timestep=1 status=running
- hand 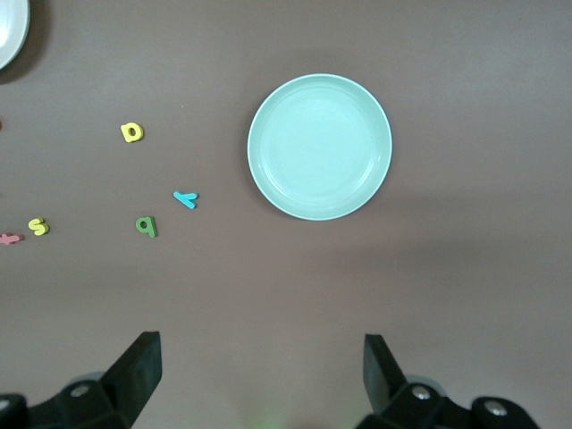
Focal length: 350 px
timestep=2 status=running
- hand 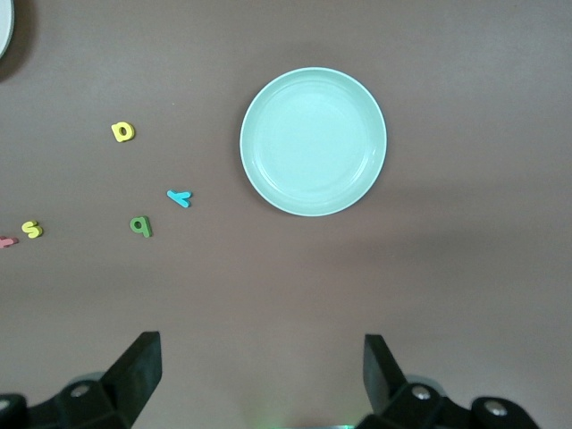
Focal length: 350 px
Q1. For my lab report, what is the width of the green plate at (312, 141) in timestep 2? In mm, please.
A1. ~199 millimeters

